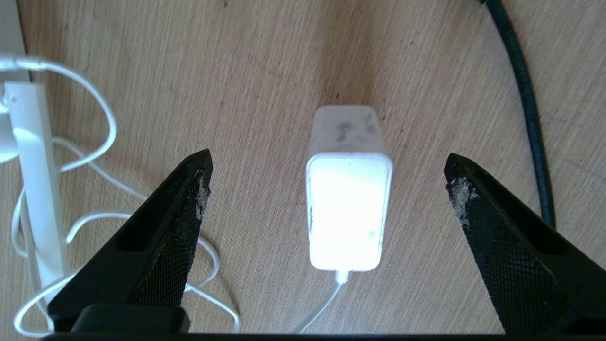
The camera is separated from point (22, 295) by 224 millimetres.
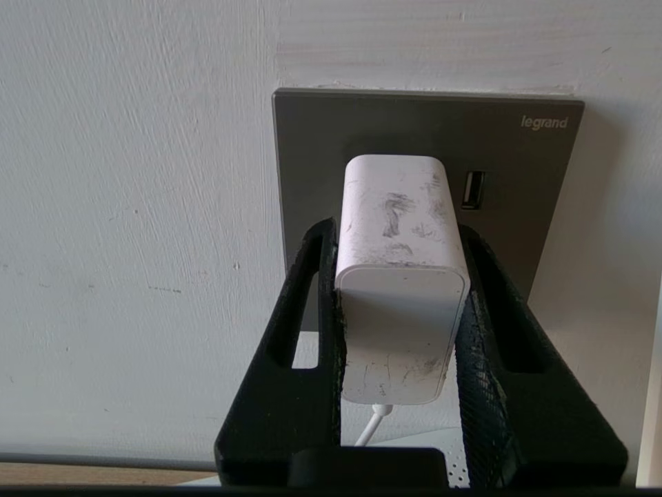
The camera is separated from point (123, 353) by 202 millimetres.
